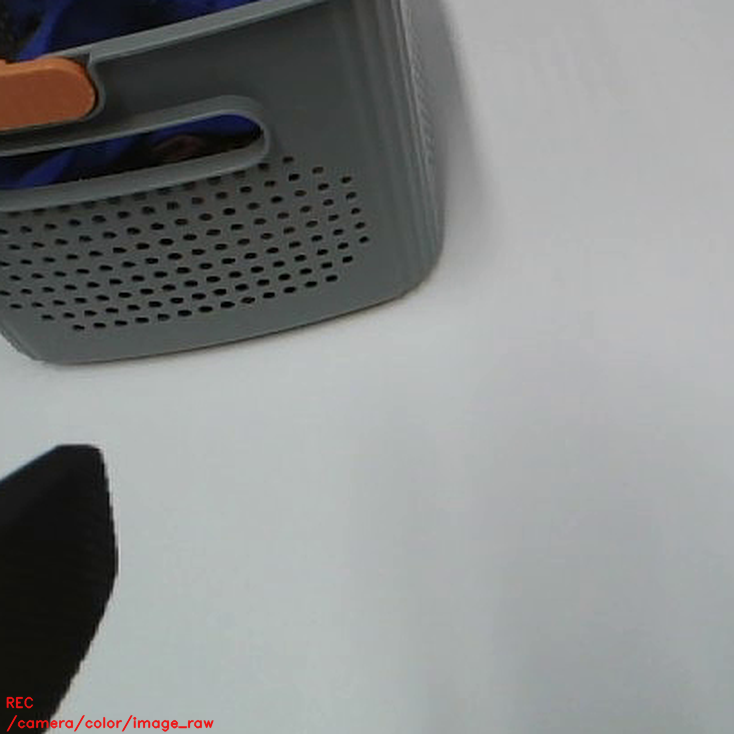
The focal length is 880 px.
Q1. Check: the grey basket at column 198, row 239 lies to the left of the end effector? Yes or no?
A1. Yes

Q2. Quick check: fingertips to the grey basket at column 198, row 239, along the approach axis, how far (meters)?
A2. The grey basket at column 198, row 239: 0.268 m.

